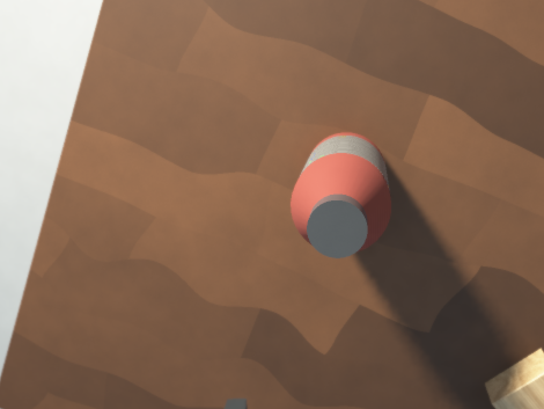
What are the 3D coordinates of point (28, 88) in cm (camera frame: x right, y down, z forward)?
(-44.3, -21.0, 111.5)

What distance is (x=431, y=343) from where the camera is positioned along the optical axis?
46.2 centimetres

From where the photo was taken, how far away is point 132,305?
1.614 ft

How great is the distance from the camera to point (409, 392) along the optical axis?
47.5 centimetres

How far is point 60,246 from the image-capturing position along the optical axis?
1.601 feet

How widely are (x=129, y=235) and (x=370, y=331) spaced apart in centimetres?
20.2

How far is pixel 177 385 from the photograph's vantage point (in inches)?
19.86

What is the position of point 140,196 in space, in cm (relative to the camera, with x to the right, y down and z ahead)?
(-10.0, -0.6, 46.7)

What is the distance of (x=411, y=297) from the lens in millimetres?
456

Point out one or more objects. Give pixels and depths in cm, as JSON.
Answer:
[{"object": "bottle", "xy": [342, 196], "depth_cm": 30.6}]

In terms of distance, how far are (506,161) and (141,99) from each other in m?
0.263

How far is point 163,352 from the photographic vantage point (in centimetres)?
49.9

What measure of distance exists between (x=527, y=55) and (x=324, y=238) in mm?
207

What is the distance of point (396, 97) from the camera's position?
42.1 cm
